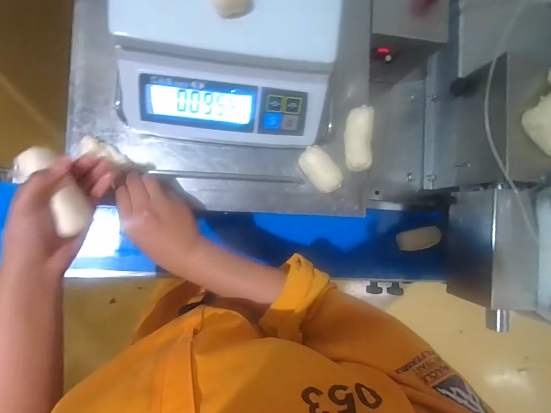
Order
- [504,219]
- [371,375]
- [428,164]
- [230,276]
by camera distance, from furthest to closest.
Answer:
[428,164] → [504,219] → [230,276] → [371,375]

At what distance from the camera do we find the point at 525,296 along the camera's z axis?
0.513 metres

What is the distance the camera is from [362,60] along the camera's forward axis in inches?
18.53

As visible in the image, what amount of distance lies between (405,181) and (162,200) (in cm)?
57.1

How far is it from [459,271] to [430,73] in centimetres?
44.2

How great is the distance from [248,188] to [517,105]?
19.38 inches

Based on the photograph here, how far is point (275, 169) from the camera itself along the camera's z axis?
43.7 centimetres

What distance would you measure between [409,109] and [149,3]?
613 millimetres

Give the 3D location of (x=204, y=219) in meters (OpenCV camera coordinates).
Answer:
(-0.136, 0.024, 0.588)

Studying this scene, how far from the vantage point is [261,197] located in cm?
44.2

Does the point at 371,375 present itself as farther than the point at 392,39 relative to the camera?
No

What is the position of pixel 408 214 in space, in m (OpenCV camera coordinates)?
(0.323, 0.019, 0.745)

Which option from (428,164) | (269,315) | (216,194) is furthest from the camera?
(428,164)

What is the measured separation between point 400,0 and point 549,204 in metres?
0.436

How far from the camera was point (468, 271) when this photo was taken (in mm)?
556

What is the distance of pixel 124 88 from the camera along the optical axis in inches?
13.82

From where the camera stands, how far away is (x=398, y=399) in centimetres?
21.0

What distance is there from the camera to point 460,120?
0.636 m

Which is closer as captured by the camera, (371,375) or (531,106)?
(371,375)

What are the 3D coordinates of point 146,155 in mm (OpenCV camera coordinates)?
(-163, -64, 388)

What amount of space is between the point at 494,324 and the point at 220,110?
0.599m

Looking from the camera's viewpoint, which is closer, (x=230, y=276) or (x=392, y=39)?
(x=230, y=276)

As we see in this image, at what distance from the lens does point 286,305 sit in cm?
33.6
